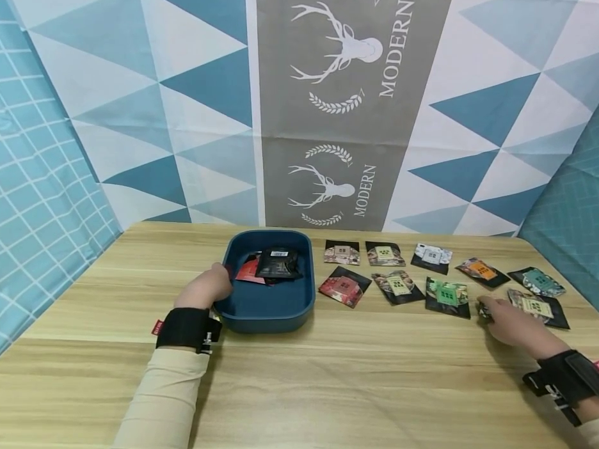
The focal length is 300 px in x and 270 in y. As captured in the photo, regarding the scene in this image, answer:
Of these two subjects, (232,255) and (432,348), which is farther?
(232,255)

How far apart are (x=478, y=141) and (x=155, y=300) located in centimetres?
69.7

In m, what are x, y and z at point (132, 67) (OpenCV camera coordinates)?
(-0.294, -0.309, 0.541)

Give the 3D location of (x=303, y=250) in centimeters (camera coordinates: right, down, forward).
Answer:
(0.8, 6.4, 65.4)

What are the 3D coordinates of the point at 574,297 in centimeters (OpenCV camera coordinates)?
(54.2, 16.1, 55.9)

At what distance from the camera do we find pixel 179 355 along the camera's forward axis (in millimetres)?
352

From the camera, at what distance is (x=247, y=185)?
2.250 feet

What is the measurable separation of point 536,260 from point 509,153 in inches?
11.63

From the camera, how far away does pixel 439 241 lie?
0.712 meters

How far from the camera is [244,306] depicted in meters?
0.522

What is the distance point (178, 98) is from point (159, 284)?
39.4cm

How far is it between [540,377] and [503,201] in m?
0.435

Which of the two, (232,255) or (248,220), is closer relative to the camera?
(232,255)

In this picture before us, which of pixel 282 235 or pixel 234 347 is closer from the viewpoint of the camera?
pixel 234 347

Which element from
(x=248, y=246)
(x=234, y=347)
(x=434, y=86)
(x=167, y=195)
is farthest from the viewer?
(x=167, y=195)

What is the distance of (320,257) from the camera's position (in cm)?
65.4

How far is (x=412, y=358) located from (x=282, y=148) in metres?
0.491

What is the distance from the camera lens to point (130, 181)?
67.7 centimetres

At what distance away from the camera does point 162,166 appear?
2.160 ft

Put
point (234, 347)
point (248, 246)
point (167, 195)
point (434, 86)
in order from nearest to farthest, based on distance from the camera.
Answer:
1. point (234, 347)
2. point (434, 86)
3. point (248, 246)
4. point (167, 195)

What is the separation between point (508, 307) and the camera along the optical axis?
45.2 cm

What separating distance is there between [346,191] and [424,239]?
0.243 metres

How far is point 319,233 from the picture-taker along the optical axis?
2.456 feet
